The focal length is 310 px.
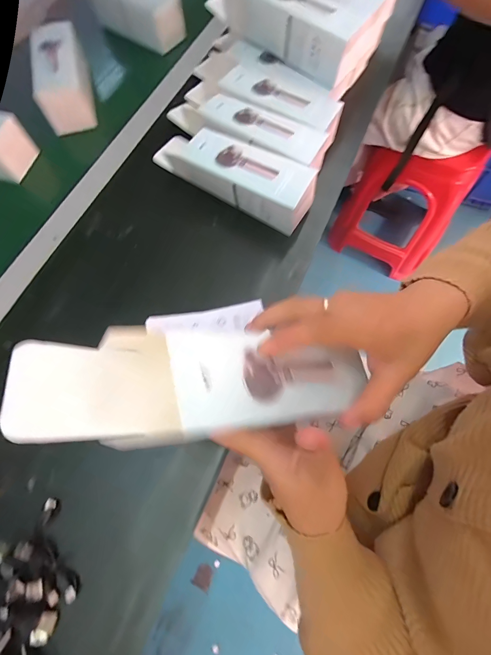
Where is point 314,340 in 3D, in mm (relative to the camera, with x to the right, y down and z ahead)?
(45, 9, 200)

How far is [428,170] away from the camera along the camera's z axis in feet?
2.715

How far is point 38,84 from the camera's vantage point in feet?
1.416

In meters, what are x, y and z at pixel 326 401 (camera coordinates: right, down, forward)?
(0.054, 0.050, 0.207)

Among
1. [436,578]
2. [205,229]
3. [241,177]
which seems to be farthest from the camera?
[205,229]

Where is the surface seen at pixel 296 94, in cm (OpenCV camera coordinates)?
(6.7, -30.9, 40.8)

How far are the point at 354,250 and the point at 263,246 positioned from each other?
34.32 inches

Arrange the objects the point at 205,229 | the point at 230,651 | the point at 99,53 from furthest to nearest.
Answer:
the point at 230,651
the point at 99,53
the point at 205,229

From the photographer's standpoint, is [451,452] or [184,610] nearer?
[451,452]

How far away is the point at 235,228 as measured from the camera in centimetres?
41.4

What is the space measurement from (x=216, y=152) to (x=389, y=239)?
3.600ft

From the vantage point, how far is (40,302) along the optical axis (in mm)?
382

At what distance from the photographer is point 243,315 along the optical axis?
0.360 metres

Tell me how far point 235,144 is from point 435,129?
64.1 centimetres

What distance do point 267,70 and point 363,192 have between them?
81.6cm

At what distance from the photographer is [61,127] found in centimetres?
46.4

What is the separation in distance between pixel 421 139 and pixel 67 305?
884 millimetres

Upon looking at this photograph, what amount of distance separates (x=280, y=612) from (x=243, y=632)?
0.697 metres

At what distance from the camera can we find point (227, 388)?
0.173m

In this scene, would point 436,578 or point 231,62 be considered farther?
point 231,62

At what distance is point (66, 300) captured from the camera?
1.279 ft

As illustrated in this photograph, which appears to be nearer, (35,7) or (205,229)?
(205,229)

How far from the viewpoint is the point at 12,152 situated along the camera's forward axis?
42.5 centimetres
